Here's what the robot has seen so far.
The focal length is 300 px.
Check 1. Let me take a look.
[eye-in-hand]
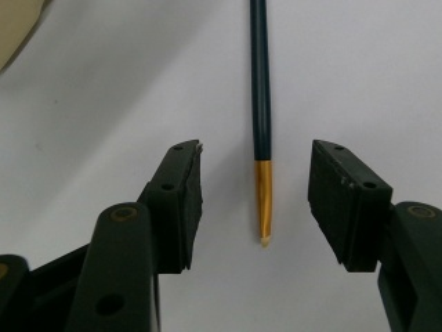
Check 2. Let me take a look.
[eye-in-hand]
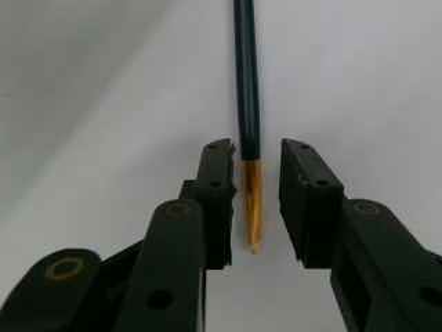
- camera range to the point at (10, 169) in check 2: 12cm
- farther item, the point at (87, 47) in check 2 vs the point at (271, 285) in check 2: the point at (271, 285) in check 2
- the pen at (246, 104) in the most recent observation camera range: 11cm
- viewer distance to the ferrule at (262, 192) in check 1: 13cm
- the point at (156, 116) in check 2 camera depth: 12cm
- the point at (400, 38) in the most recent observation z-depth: 11cm
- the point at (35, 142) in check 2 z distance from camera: 12cm
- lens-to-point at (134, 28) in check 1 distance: 13cm
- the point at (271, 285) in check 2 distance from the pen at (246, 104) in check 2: 8cm
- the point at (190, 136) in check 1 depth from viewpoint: 14cm
